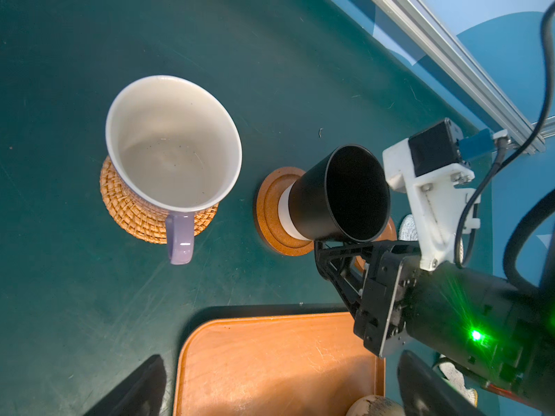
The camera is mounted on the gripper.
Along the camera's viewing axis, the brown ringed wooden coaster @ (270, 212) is 283 millimeters out.
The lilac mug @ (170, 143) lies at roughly 232 millimeters from the camera.
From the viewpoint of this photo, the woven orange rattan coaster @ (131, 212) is 217 millimeters away.
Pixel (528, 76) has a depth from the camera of 486 millimeters.
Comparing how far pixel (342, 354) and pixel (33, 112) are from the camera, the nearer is pixel (33, 112).
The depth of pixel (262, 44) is 319 millimeters.
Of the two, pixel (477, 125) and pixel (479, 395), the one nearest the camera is pixel (479, 395).
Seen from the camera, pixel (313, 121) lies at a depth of 347 millimeters.
